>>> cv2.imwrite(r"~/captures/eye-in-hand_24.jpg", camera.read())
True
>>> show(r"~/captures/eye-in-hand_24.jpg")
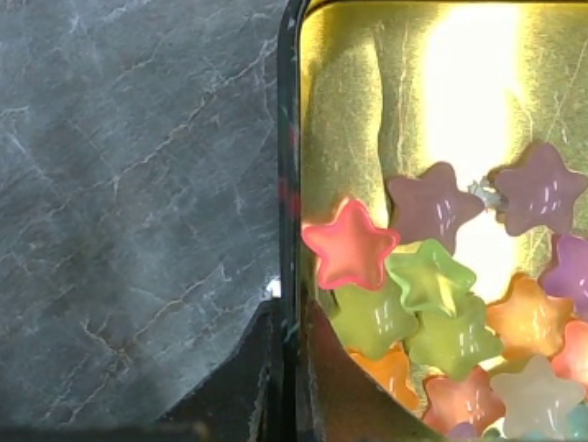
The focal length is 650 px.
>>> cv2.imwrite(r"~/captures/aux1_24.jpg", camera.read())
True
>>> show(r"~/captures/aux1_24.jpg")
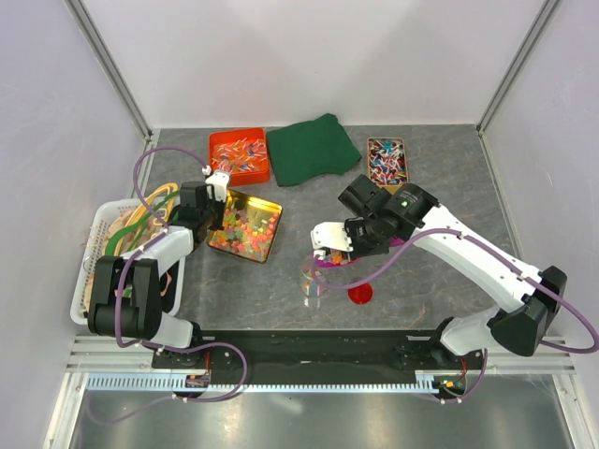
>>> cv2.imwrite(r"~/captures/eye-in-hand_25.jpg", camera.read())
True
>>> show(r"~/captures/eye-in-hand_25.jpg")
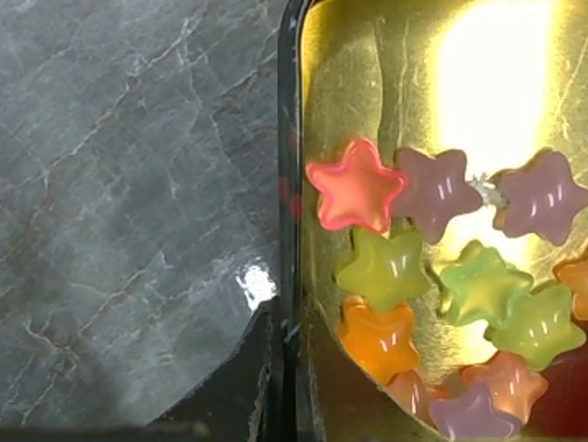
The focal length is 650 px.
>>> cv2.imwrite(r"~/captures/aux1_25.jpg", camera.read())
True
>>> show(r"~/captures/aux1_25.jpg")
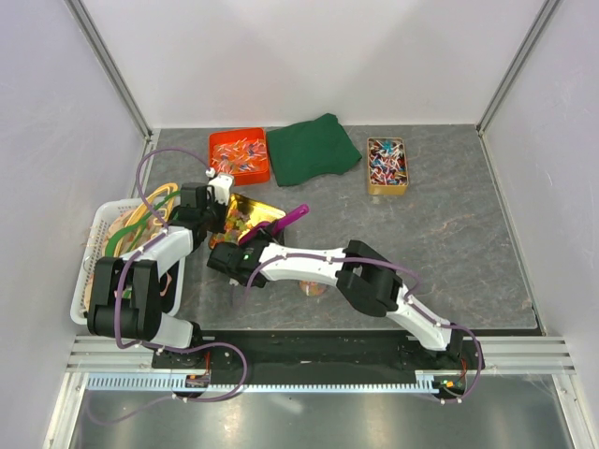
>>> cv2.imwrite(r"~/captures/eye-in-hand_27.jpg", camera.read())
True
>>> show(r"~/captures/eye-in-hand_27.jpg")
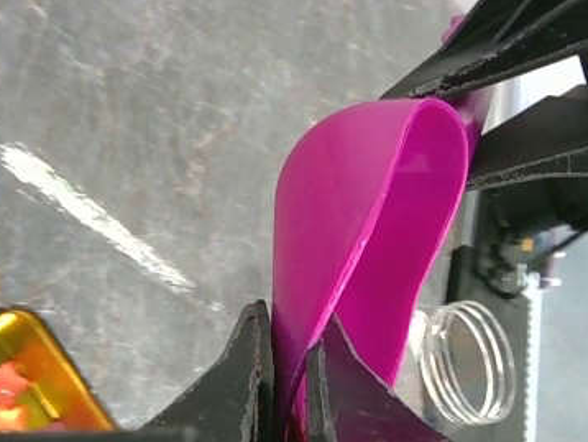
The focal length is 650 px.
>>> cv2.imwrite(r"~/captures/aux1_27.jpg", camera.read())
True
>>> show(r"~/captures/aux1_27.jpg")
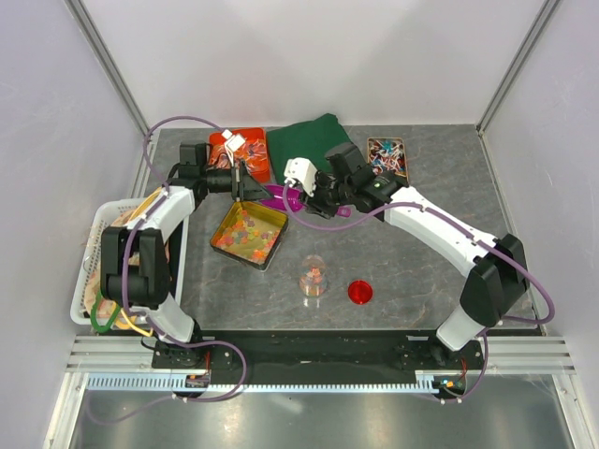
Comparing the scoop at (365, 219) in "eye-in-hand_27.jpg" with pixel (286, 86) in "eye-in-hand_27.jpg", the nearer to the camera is the scoop at (365, 219) in "eye-in-hand_27.jpg".
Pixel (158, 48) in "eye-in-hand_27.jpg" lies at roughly 415 mm from the camera.
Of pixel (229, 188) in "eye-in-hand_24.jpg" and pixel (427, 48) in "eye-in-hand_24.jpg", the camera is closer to pixel (427, 48) in "eye-in-hand_24.jpg".
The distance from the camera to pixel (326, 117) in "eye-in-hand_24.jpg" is 161 mm.
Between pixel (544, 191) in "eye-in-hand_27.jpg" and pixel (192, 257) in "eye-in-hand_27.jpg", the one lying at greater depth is pixel (544, 191) in "eye-in-hand_27.jpg".
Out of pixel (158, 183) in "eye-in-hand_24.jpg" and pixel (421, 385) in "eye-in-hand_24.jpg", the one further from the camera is pixel (158, 183) in "eye-in-hand_24.jpg".
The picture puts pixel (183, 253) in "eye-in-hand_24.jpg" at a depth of 205 mm.
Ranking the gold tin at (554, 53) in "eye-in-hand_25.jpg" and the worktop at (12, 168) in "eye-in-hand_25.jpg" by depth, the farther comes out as the worktop.
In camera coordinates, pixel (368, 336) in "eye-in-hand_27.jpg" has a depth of 175 mm.
